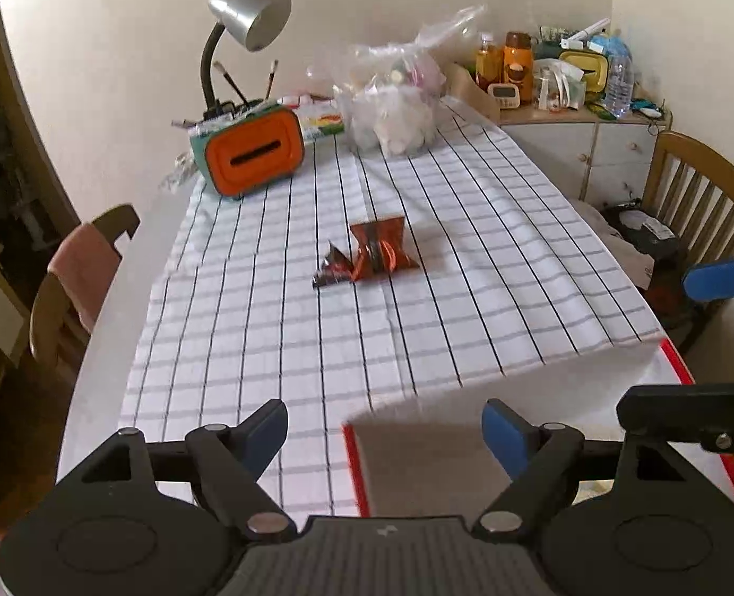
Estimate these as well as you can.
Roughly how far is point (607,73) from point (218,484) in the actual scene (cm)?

Roughly 127.2 cm.

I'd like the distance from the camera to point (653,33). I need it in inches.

Roughly 29.2 in.

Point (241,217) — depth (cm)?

Roughly 66.8 cm.

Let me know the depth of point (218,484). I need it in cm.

Roughly 6.9 cm.

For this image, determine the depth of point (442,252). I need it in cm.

Roughly 53.8 cm.

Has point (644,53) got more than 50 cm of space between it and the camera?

Yes.

